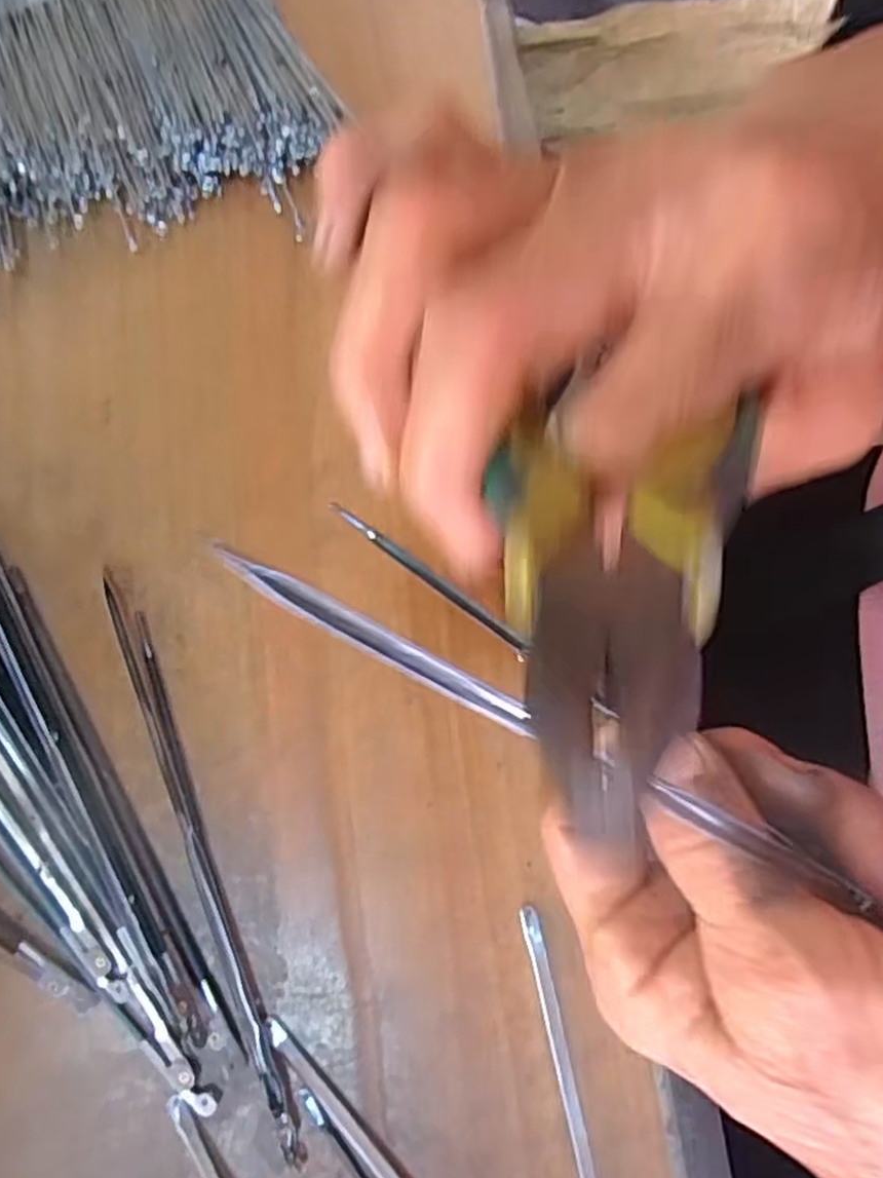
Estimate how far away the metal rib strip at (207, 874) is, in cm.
23.5
